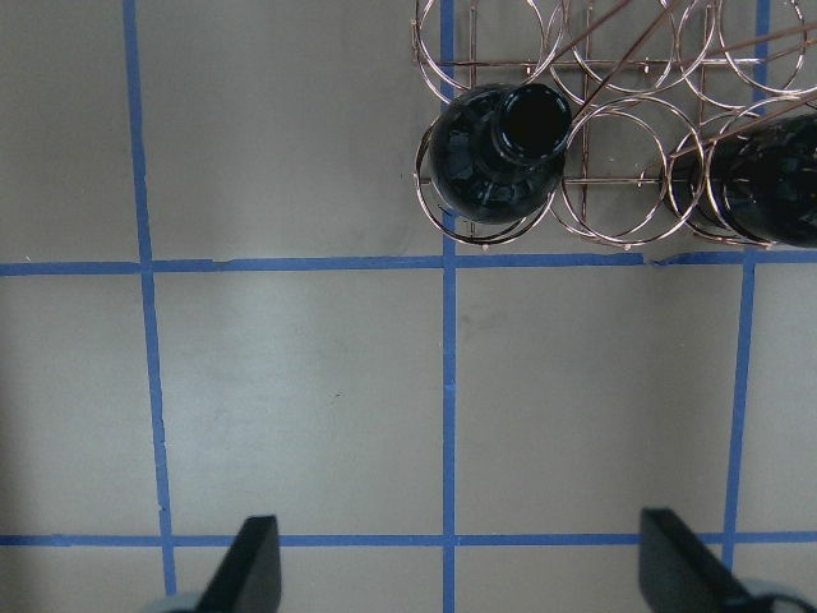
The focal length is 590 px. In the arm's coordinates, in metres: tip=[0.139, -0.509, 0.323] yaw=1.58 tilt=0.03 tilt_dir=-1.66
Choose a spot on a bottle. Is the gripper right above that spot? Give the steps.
Bottle: at (498, 143)
Going straight down, the gripper lands at: (439, 342)
Error right in the image: about 0.020 m
Error up in the image: about 0.113 m
Image right, in the arm's axes = (cos(yaw), sin(yaw)) = (cos(1.58), sin(1.58)) = (-0.009, 1.000)
Image up, in the arm's axes = (-sin(yaw), cos(yaw)) = (-1.000, -0.009)
Move = error right * image right + error up * image up = 0.020 * (-0.009, 1.000) + 0.113 * (-1.000, -0.009) = (-0.113, 0.019) m
Goal = tip + move = (0.139, -0.509) + (-0.113, 0.019) = (0.026, -0.490) m
Length of the move = sqrt((-0.113)^2 + 0.019^2) = 0.115 m
Lined up (within 0.02 m)? 0.115 >= 0.02, so no
